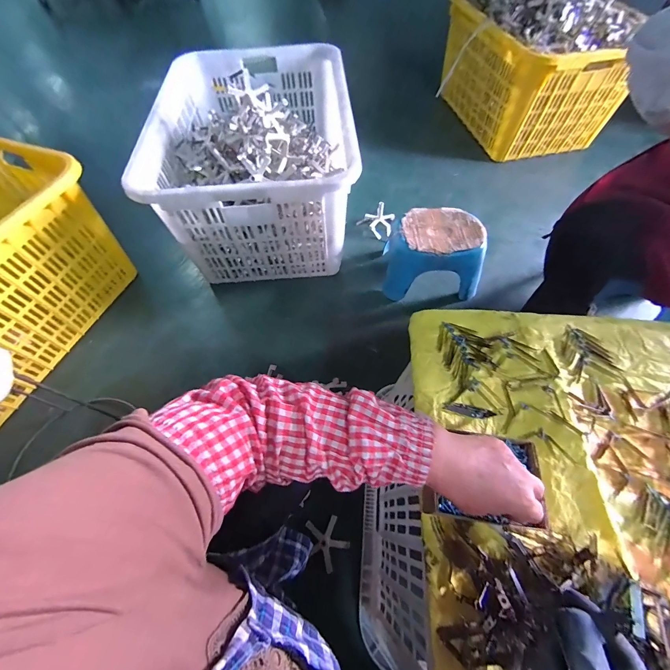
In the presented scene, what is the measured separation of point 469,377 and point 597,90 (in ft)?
4.793

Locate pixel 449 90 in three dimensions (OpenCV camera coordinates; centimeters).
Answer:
(55.8, -119.8, 154.0)

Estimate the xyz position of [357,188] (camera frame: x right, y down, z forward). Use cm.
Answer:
(8.6, -55.3, 119.0)

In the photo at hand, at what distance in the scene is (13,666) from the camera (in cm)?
11.5

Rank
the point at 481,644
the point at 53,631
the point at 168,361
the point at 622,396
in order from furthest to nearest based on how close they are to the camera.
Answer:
1. the point at 168,361
2. the point at 622,396
3. the point at 481,644
4. the point at 53,631

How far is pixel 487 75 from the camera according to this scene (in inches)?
52.16

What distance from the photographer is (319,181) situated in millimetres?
739

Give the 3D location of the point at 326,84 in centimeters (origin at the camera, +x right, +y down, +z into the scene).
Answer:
(-3.3, -94.2, 118.2)

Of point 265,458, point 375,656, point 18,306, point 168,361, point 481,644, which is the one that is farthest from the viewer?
point 168,361

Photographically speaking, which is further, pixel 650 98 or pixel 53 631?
pixel 650 98

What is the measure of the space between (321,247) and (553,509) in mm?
822

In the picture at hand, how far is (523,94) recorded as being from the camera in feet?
3.862

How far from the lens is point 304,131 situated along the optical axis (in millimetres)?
1137

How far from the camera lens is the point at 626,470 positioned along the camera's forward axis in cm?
41.9

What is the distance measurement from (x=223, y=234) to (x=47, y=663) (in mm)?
897

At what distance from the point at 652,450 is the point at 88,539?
2.058 feet

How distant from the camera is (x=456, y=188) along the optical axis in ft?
4.478

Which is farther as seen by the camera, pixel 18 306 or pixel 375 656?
pixel 18 306

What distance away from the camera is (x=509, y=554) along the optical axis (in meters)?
0.373

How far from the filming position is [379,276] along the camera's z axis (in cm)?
106.7

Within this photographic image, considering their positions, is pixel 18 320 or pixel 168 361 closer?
pixel 18 320

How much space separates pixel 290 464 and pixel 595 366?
1.603 feet

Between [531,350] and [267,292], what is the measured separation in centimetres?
83.5
